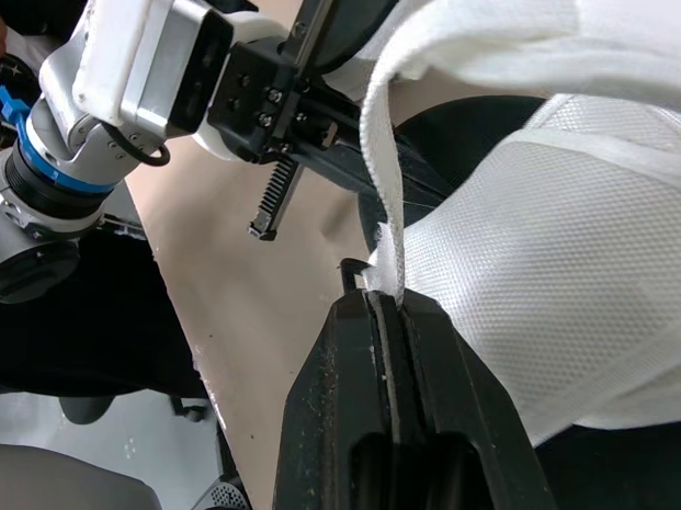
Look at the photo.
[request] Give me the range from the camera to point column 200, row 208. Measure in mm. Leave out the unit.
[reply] 321
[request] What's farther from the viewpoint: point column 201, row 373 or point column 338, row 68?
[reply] point column 201, row 373
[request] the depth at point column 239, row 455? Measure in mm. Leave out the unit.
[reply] 236
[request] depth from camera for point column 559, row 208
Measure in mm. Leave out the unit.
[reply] 129
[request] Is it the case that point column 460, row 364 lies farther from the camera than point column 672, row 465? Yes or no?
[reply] no
